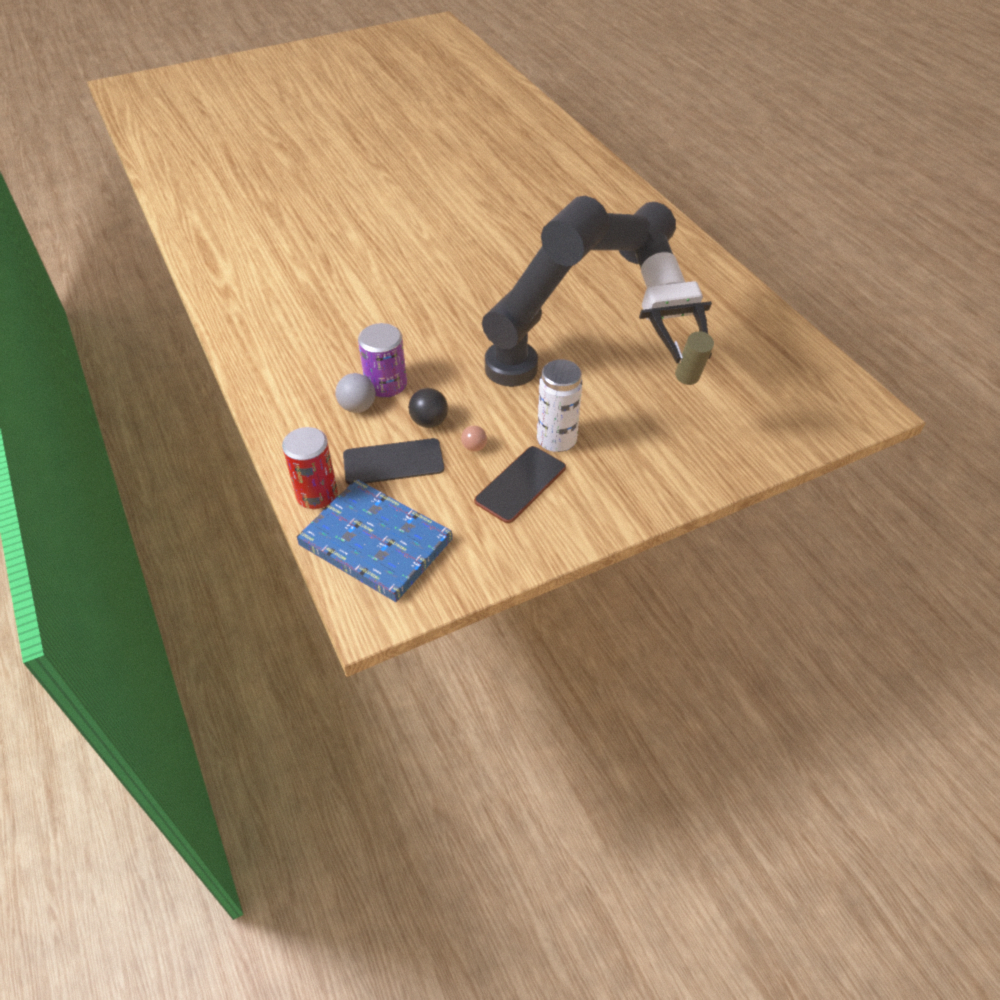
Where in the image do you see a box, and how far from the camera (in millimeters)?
(375,539), 1292 millimeters

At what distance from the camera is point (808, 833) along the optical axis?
1688mm

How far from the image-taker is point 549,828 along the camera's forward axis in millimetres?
1692

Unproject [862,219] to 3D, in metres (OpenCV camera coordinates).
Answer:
(1.273, -0.985, 3.073)

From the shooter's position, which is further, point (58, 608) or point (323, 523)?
point (323, 523)

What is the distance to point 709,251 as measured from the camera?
181.1cm

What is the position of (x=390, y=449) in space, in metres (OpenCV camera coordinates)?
(-0.179, -0.083, 1.431)

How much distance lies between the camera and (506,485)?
4.531ft

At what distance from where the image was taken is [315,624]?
1988mm

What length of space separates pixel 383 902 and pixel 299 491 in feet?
2.643

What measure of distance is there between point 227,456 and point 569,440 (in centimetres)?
123.3

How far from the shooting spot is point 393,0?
4.317m

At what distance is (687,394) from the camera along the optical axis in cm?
153.1

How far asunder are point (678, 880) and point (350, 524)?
0.930 meters

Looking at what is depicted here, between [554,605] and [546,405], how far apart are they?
2.522ft

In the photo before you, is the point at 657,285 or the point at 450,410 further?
the point at 450,410

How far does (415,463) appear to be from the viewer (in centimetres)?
141.1

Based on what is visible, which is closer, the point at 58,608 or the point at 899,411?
the point at 58,608

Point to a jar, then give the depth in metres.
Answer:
(559,405), 1.353 metres
